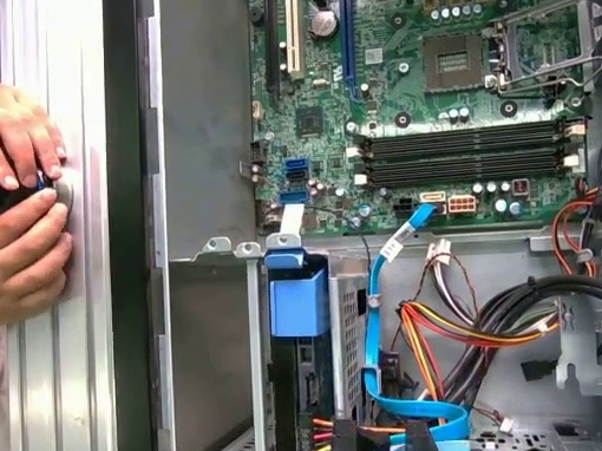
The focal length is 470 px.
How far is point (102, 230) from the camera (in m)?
0.428
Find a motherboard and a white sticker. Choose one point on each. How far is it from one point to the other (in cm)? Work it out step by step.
Motherboard: at (409, 90), depth ≈ 34.7 cm
White sticker: at (374, 56), depth ≈ 35.3 cm
Gap in the image plane ≈ 3.8 cm
Depth gap = 35.3 - 34.7 = 0.6 cm
Total distance = √(gap in the image plane² + depth gap²) = √(3.8² + 0.6²) = 3.8 cm
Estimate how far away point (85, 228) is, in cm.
43.2
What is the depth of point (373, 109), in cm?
35.1
